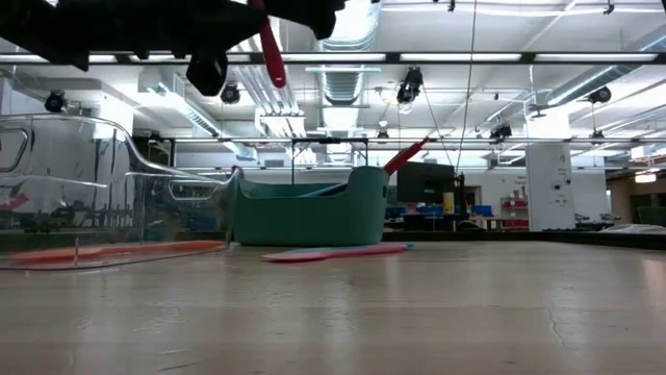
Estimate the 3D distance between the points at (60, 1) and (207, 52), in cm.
14.4
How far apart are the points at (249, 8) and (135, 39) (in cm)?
12.1
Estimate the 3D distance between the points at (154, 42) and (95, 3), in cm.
6.1
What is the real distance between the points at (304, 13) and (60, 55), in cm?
25.3
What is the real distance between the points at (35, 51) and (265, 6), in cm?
25.4
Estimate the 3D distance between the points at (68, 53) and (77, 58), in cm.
1.3
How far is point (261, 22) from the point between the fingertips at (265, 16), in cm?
0.8
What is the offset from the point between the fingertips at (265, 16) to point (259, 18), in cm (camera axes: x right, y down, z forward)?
-0.5, 0.5, -0.7
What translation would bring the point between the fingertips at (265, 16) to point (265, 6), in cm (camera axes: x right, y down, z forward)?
-0.2, -1.5, 0.9
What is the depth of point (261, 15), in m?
0.35
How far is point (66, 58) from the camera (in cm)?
34.7
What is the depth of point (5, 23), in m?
0.33
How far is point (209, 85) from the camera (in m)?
0.42
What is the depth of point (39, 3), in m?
0.34
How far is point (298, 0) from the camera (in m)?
0.38
